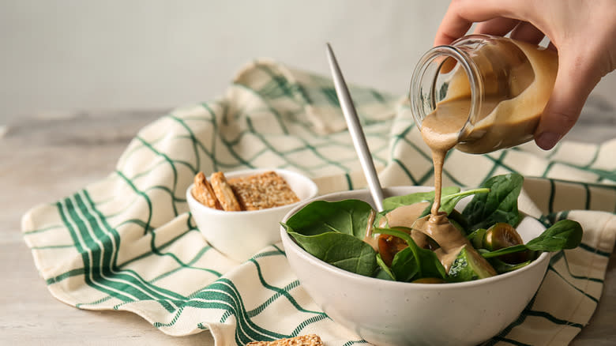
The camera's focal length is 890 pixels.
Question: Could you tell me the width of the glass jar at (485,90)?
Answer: Just about 7.7 cm.

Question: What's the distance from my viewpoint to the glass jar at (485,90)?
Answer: The glass jar at (485,90) sits about 56.5 cm away.

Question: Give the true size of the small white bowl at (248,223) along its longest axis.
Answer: 9.4 cm.

